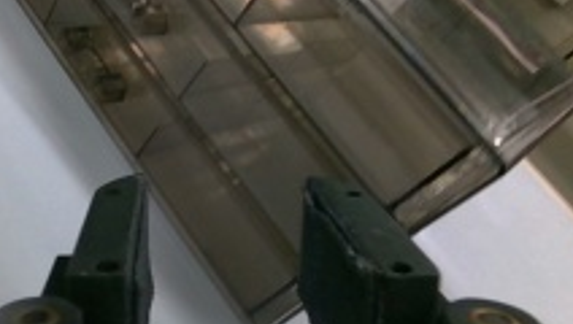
Taking depth into account, what's the distance between the spot at 282,220 and the drawer box near 252,39 (centimeters)? No need to be exact. -> Around 6 cm.
For the log: distance between the spot at 136,17 and the spot at 77,25 (centimeters)? No need to be exact. -> Best guess: 3 cm.
What's the range from the camera to the drawer box near 252,39 (centimeters)? No need to be exact. -> About 18 cm from the camera.
What depth would a depth sensor at the camera report for the spot at 101,168 (centimeters)? No need to be exact. -> The depth is 21 cm.
what is distance of the spot at 312,25 to the camera
Report lengths in centimeters. No need to be exact. -> 17 cm.
